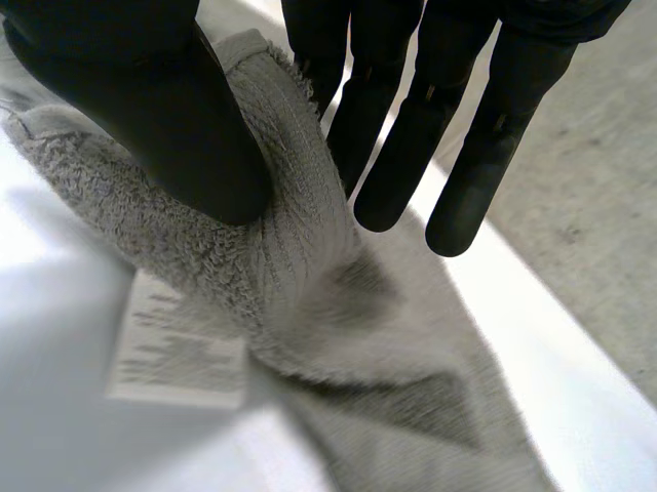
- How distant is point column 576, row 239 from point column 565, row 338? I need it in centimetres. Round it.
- Just about 15 centimetres.
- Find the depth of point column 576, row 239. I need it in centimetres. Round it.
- Roughly 54 centimetres.
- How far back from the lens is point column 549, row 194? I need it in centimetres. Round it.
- It's about 55 centimetres away.
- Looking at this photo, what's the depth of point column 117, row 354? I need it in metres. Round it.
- I'd estimate 0.14 metres.
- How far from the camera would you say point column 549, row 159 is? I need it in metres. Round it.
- About 0.54 metres.
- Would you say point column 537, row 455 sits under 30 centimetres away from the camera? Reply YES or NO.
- YES
